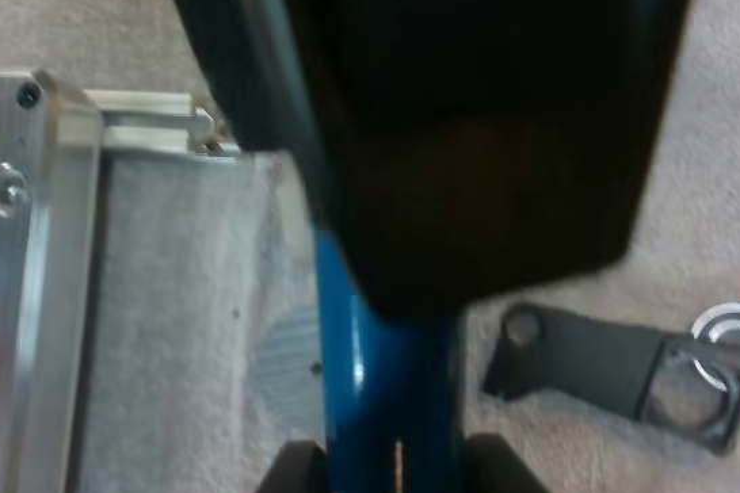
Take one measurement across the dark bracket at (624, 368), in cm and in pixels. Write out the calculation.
Physical size ≈ 3.3 cm
Edge pixels: (613, 412), (635, 327)
Size in the image = sqrt((635 - 613)^2 + (412 - 327)^2) = 88 px
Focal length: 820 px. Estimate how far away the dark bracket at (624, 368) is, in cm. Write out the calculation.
Distance from the camera = focal length * physical size / size in the image = 820 * 3.3 / 88 = 30.8 cm
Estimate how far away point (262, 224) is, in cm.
36.1
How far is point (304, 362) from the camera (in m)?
0.322
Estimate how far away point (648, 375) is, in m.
0.305
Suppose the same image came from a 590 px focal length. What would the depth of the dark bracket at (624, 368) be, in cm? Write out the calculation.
Distance from the camera = focal length * physical size / size in the image = 590 * 3.3 / 88 = 22.1 cm
